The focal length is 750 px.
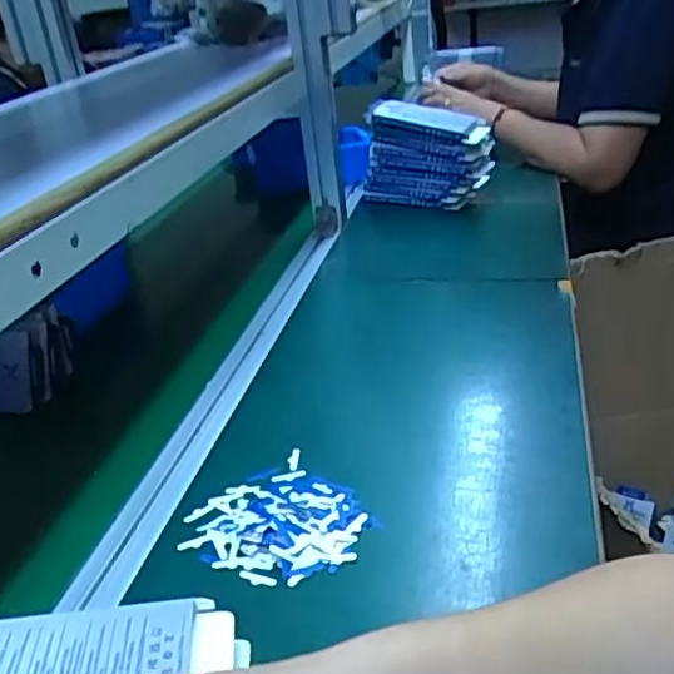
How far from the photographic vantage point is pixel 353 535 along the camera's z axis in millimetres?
497

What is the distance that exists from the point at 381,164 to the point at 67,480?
0.635m

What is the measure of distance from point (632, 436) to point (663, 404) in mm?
69

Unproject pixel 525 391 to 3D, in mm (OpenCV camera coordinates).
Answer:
(164, 48, 648)

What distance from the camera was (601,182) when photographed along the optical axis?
1154mm

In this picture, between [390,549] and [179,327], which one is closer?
[390,549]

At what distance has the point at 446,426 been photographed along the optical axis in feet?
1.981

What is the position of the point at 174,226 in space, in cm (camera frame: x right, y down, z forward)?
(-29.9, -20.3, 138.9)

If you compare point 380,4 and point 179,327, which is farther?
point 380,4

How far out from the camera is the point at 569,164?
3.701ft

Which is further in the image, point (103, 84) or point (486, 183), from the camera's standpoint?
point (486, 183)

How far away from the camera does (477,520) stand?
1.651 ft

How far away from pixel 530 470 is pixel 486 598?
0.405 ft

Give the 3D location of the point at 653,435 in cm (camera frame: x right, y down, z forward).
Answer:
(49.3, 15.4, 115.9)

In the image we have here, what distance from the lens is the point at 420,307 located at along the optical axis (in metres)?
0.817

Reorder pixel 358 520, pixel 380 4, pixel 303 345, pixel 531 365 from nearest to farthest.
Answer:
pixel 358 520 → pixel 531 365 → pixel 303 345 → pixel 380 4

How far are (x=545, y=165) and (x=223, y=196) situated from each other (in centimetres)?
59.8

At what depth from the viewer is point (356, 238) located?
1001mm

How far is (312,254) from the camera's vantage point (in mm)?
965

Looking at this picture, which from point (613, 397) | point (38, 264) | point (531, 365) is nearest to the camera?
point (38, 264)

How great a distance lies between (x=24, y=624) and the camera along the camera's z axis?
0.401 metres

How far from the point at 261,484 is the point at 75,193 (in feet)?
0.803

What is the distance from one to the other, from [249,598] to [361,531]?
88 millimetres
